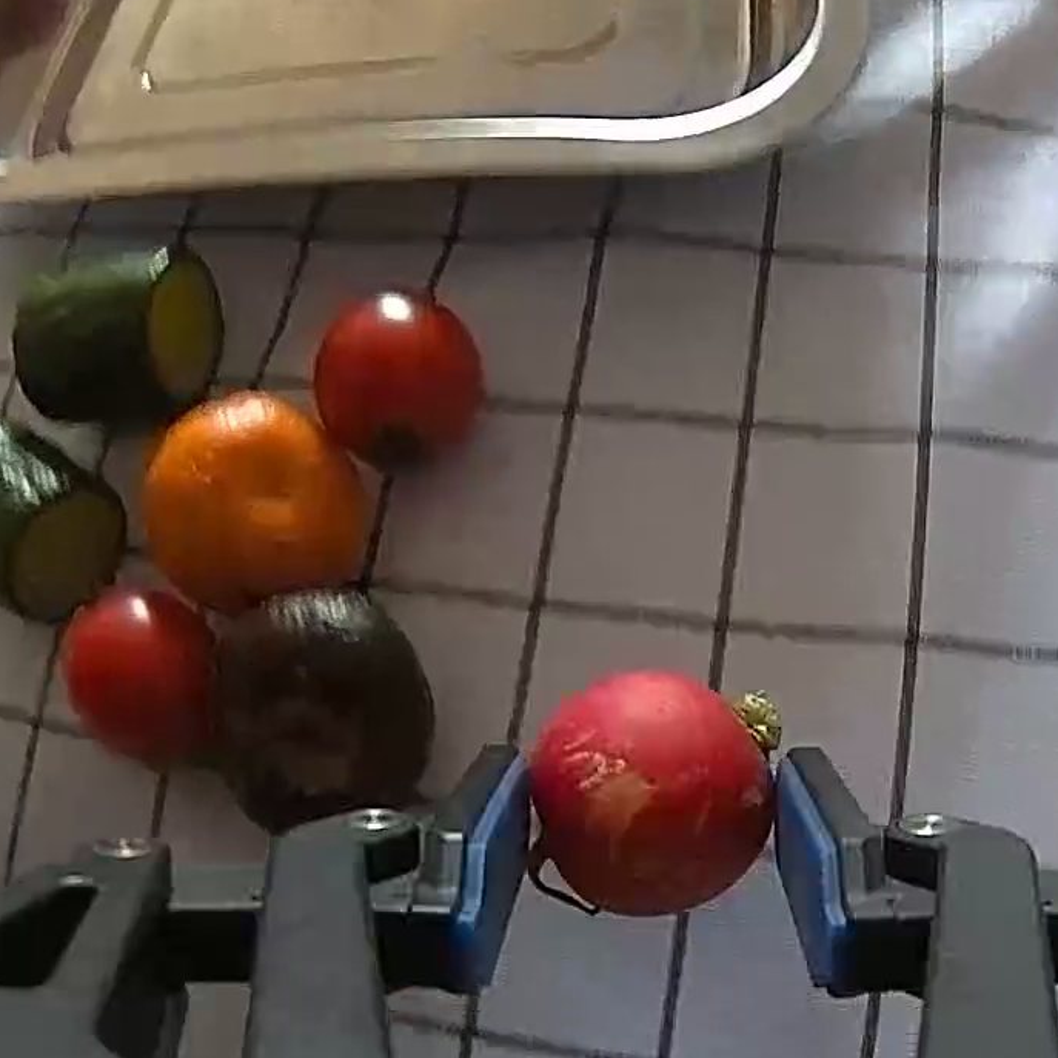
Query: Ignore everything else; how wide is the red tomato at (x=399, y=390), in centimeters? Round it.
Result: Approx. 3 centimeters
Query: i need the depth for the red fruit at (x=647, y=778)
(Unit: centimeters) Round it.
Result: Approx. 13 centimeters
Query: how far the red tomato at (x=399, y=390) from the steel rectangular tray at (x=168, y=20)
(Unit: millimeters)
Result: Approx. 175 millimeters
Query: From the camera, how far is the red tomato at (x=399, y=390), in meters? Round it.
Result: Approx. 0.21 meters
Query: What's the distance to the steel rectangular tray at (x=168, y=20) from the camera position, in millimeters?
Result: Approx. 293 millimeters
